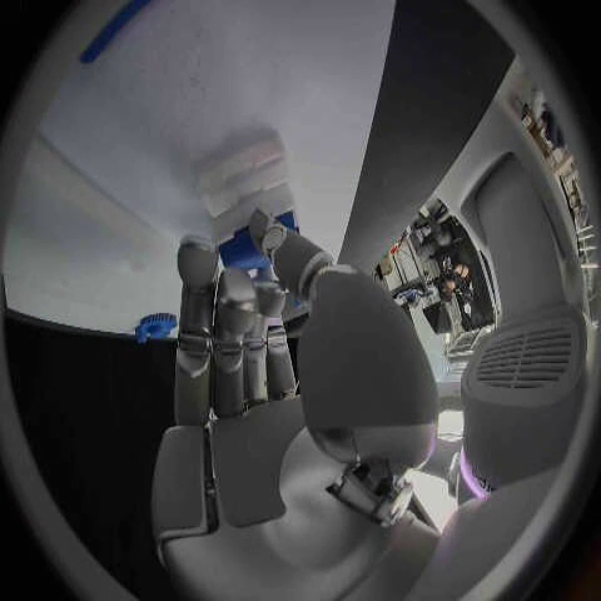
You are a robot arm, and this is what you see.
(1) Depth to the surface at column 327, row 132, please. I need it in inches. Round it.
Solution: 3 inches
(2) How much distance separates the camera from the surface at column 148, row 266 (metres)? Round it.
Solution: 0.12 metres
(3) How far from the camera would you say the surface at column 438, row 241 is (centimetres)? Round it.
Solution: 179 centimetres
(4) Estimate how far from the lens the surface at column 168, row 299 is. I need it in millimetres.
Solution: 182 millimetres
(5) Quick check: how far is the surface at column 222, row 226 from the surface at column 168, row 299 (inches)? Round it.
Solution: 5 inches
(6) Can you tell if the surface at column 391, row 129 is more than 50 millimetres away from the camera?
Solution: yes
